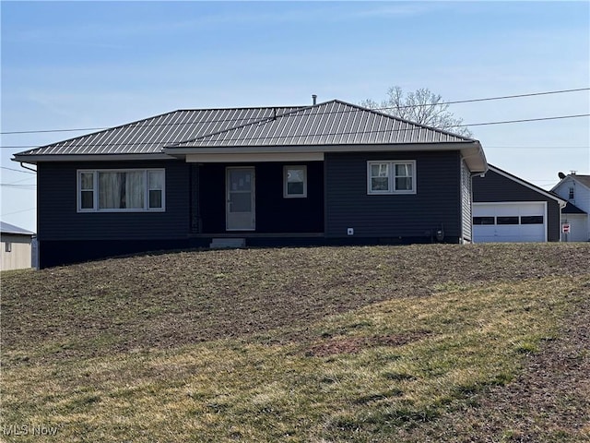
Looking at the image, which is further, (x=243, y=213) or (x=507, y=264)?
(x=243, y=213)

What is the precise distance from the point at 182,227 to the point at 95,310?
825 cm

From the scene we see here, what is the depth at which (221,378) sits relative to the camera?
9.50m

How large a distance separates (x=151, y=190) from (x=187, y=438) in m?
16.1

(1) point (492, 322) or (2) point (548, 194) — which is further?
(2) point (548, 194)

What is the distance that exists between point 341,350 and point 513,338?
2.06 meters

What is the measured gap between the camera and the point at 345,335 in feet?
35.8

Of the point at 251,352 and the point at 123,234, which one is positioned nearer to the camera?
the point at 251,352

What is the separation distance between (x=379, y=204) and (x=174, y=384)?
42.2 ft

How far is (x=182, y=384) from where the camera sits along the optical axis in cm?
950

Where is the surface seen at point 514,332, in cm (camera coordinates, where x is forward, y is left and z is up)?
(953, -254, -128)

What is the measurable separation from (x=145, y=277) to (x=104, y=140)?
8.19 meters

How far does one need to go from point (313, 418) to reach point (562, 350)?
2.78m

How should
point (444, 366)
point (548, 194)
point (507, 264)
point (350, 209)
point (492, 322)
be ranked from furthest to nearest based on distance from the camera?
point (548, 194), point (350, 209), point (507, 264), point (492, 322), point (444, 366)

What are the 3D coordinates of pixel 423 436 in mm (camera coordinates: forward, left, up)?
(6828, -1064, -1773)

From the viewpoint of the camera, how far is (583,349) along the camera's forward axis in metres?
8.45

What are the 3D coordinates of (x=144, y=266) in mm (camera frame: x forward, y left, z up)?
(18250, 3332, -988)

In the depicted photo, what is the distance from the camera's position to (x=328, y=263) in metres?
17.2

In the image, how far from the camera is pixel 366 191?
21703 millimetres

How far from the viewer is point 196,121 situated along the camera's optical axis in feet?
84.6

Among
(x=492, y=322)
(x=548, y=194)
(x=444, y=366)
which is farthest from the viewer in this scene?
(x=548, y=194)

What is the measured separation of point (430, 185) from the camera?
21.6 metres

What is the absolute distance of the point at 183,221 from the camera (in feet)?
75.2
